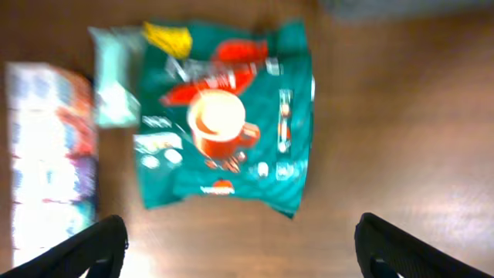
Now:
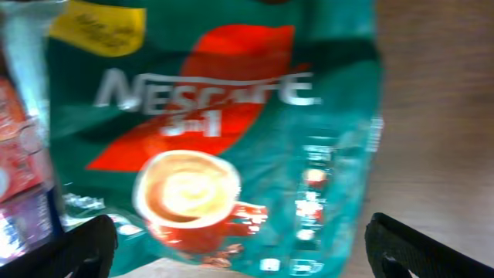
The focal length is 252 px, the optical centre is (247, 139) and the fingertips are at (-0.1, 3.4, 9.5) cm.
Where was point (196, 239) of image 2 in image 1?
[221, 148]
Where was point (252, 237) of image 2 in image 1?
[251, 149]
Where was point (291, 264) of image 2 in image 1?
[275, 169]
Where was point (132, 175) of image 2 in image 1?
[184, 107]
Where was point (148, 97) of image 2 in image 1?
[194, 70]
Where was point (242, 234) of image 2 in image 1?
[246, 145]
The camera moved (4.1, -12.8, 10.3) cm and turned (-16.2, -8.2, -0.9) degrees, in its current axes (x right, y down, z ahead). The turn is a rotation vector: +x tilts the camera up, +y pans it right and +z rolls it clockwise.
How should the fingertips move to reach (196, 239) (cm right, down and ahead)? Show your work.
Match in image 1: (221, 148)
Lens distortion: small
With the camera's turn undone = (221, 148) rotated by (16.2, 8.2, 0.9) degrees = (258, 75)
Disparity in y = 75 - 239 = -164 px
Pixels from centre = 75 - 139 = -64 px
Depth = (focal length * move down - pixels from centre * move ahead) / disparity = (252 * (-12.8) - (-64) * 10.3) / (-164) = (-3225.6 - (-659.2)) / (-164) = -2566.4 / (-164) = 15.6 cm
Right of the camera = (x - centre x) * depth / focal length = (196 - 247) * 15.6 / 252 = -3.2 cm
Down from the camera = (y - centre y) * depth / focal length = (239 - 139) * 15.6 / 252 = 6.2 cm
Offset = (right, down, depth) - fingertips = (-3.2, 6.2, 15.6) - (-0.1, 3.4, 9.5) = (-3.1, 2.8, 6.1) cm
Between the fingers? no
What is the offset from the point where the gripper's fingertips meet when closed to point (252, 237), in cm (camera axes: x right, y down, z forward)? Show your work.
Match in image 1: (251, 149)
Lens distortion: small
With the camera's turn undone = (251, 149) rotated by (16.2, 8.2, 0.9) degrees = (289, 76)
Disparity in y = 76 - 237 = -161 px
Pixels from centre = 76 - 139 = -63 px
Depth = (focal length * move down - pixels from centre * move ahead) / disparity = (252 * (-12.8) - (-63) * 10.3) / (-161) = (-3225.6 - (-648.9)) / (-161) = -2576.7 / (-161) = 16.0 cm
Right of the camera = (x - centre x) * depth / focal length = (252 - 247) * 16.0 / 252 = 0.3 cm
Down from the camera = (y - centre y) * depth / focal length = (237 - 139) * 16.0 / 252 = 6.2 cm
Offset = (right, down, depth) - fingertips = (0.3, 6.2, 16.0) - (-0.1, 3.4, 9.5) = (0.4, 2.8, 6.5) cm
Between the fingers? no
